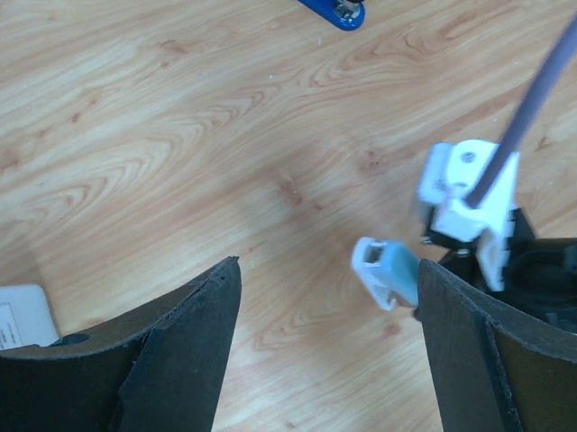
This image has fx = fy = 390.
Given the surface at 442,237 and the surface at 378,76, the farther one from the lens is the surface at 378,76.
Measured from the camera, the surface at 221,117 is 39.1 centimeters away.
Measured point to point, the surface at 442,237 and the surface at 265,179 are 22.3 centimeters apart.
A straight line from the surface at 155,51 to the surface at 378,76 would be 22.3 centimeters long.
In this image, the depth of the surface at 13,230 is roughly 37.3 centimeters.
